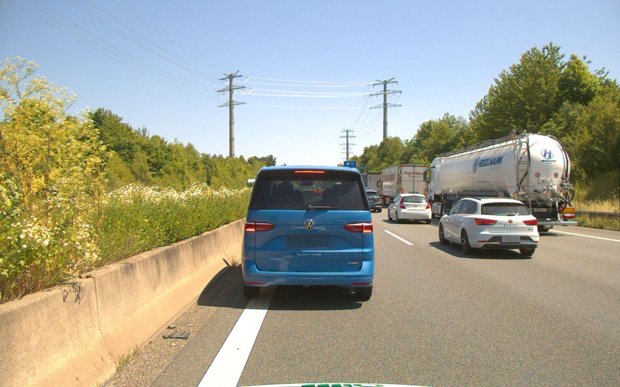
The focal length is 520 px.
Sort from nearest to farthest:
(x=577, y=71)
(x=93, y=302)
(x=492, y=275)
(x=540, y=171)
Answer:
1. (x=93, y=302)
2. (x=492, y=275)
3. (x=540, y=171)
4. (x=577, y=71)

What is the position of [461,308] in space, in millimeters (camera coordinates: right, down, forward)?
(1968, 1516, 6994)

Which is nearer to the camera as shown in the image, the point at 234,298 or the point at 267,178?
the point at 267,178

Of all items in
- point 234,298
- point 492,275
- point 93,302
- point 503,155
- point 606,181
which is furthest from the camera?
point 606,181

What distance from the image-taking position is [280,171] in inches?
275

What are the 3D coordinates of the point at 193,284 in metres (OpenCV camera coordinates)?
(-1.72, 1.28, 7.40)

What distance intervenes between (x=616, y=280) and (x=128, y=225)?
8403mm

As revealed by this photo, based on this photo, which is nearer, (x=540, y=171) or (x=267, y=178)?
(x=267, y=178)

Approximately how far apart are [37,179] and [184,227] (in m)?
3.14

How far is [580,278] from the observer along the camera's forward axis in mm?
9677

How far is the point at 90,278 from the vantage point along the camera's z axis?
438 centimetres

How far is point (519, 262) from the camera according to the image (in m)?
11.8

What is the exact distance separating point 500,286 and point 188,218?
17.0ft

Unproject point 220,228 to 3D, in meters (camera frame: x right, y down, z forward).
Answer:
(-1.87, 0.72, 10.25)

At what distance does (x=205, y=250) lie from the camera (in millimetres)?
8681

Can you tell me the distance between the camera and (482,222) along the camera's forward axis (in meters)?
12.7

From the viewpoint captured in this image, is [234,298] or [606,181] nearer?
[234,298]

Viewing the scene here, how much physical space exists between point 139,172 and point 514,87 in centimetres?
5430

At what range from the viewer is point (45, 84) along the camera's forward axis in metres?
4.50

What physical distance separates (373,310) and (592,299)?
339 centimetres

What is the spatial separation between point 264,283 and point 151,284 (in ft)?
5.11

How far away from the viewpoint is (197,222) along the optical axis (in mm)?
8438

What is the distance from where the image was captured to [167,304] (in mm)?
5985
